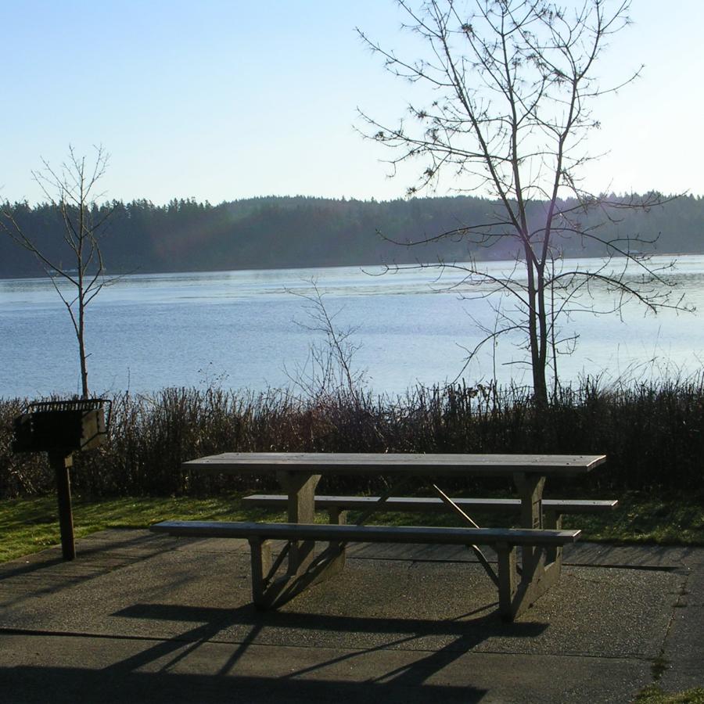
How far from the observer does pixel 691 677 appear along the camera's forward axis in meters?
4.11

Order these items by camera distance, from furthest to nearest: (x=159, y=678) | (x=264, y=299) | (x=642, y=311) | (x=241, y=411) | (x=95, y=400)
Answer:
(x=264, y=299) > (x=642, y=311) > (x=241, y=411) > (x=95, y=400) > (x=159, y=678)

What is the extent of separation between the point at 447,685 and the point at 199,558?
8.98 ft

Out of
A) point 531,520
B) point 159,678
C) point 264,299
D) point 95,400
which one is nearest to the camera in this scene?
point 159,678

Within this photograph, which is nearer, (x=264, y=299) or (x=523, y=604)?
(x=523, y=604)

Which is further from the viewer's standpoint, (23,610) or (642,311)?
(642,311)

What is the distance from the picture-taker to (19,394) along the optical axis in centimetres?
2178

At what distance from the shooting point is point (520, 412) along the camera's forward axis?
369 inches

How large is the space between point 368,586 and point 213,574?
3.20 ft

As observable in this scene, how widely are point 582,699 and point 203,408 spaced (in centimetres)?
732

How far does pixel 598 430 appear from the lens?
29.5 ft

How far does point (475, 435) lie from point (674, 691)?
5.53m

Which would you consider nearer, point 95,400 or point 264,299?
point 95,400

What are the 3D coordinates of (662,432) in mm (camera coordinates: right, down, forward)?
(2608, 679, 8688)

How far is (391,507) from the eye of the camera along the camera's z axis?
5.99 metres

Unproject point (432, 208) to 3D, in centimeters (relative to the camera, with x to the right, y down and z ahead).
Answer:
(237, -421, 3034)

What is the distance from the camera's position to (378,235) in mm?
11492

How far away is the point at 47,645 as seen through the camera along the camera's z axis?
4832 millimetres

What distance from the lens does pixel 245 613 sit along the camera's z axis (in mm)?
5262

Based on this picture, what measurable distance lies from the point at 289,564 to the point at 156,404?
5507mm

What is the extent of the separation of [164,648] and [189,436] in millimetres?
5485

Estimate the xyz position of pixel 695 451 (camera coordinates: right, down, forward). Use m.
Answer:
(2.83, 0.82, 8.53)

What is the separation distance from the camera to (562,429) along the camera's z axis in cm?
917
